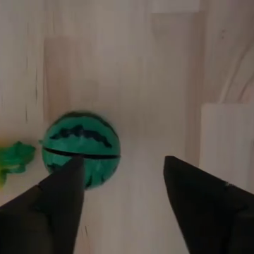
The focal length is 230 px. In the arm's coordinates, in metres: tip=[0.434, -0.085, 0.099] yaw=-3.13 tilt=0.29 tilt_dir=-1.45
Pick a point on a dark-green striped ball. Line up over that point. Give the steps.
Dark-green striped ball: pixel (81, 149)
Spot straight below the gripper: (121, 151)
Error right in the image ≈ -0.026 m
Error up in the image ≈ 0.004 m
Image right, in the arm's axes = (cos(yaw), sin(yaw)) = (cos(-3.13), sin(-3.13)) = (-1.000, -0.012)
Image up, in the arm's axes = (-sin(yaw), cos(yaw)) = (0.012, -1.000)
Move = error right × image right + error up × image up = -0.026 × (-1.000, -0.012) + 0.004 × (0.012, -1.000) = (0.026, -0.004) m
Goal = tip + move = (0.434, -0.085) + (0.026, -0.004) = (0.460, -0.089) m
Length of the move = √(0.026² + (-0.004)²) = 0.026 m
Lined up before the move (within 0.02 m)? 0.026 ≥ 0.02, so no
